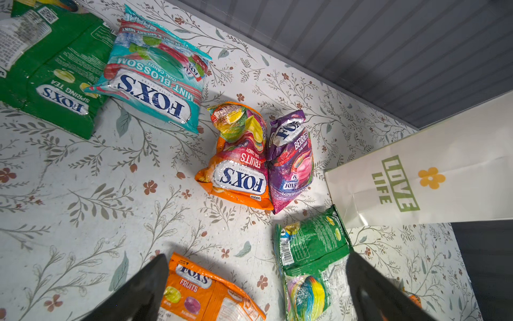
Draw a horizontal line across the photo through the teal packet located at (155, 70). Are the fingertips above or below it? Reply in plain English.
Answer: In the photo, the fingertips are below the teal packet located at (155, 70).
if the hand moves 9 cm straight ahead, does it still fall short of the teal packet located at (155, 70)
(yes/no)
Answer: Yes.
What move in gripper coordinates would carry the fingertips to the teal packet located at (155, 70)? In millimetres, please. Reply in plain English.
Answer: The fingertips will meet the teal packet located at (155, 70) after a gripper-frame move of 131 mm left, 81 mm up and 203 mm forward.
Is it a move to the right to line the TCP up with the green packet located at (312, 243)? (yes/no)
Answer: Yes.
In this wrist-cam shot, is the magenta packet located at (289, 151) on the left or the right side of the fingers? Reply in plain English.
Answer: To bring the tool in line with the magenta packet located at (289, 151), nudge it right.
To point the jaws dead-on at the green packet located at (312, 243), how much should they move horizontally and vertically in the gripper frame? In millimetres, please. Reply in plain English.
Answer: In the gripper's frame, pointing the fingers straight at the green packet located at (312, 243) calls for a shift of 88 mm right and 140 mm down.
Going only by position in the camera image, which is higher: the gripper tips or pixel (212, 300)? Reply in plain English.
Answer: The gripper tips are higher in the camera image.
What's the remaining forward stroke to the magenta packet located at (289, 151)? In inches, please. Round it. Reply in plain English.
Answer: The forward distance from the fingertips along the gripper's axis to the magenta packet located at (289, 151) is 7 in.
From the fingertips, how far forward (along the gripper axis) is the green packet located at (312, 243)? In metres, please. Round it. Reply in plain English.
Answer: Only counting the approach direction, the green packet located at (312, 243) is forward of the fingertip plane by 0.13 m.
